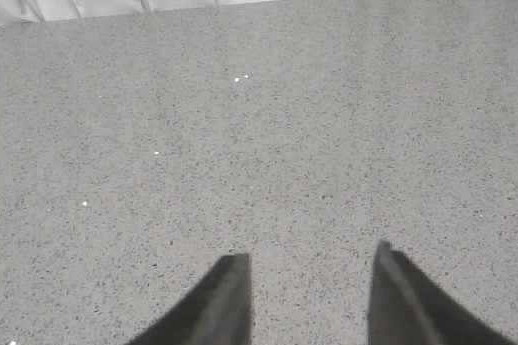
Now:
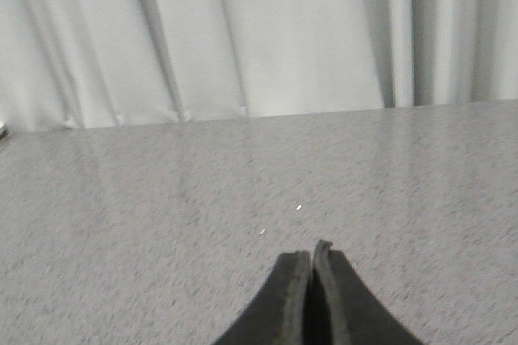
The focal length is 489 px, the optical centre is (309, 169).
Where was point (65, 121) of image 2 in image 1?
[23, 14]
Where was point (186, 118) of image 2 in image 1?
[151, 8]
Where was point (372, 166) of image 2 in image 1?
[346, 78]
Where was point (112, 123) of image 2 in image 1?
[73, 15]
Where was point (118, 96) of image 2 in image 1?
out of view
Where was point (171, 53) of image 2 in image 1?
out of view
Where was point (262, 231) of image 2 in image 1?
[243, 161]
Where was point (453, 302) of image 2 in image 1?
[412, 238]
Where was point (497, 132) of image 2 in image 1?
[471, 30]
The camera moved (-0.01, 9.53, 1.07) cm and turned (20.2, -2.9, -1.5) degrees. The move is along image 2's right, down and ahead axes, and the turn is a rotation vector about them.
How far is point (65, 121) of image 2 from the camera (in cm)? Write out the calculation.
Match in image 1: (23, 14)
Lens distortion: small
With the camera's turn undone = (23, 14) rotated by (-20.2, 2.9, 1.5) degrees = (69, 186)
Disparity in y = 186 - 121 = 65 px
Pixels from centre = 186 - 169 = 17 px
Depth = (focal length × move down - pixels from centre × move ahead) / disparity = (489 × 9.53 - 17 × 1.07) / 65 = (4660.17 - 18.19) / 65 = 4641.98 / 65 = 71.4 cm
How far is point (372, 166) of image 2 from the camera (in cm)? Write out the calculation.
Match in image 1: (346, 78)
Lens distortion: small
With the camera's turn undone = (346, 78) rotated by (-20.2, 2.9, 1.5) degrees = (371, 254)
Disparity in y = 254 - 166 = 88 px
Pixels from centre = 254 - 169 = 85 px
Depth = (focal length × move down - pixels from centre × move ahead) / disparity = (489 × 9.53 - 85 × 1.07) / 88 = (4660.17 - 90.95) / 88 = 4569.22 / 88 = 51.9 cm
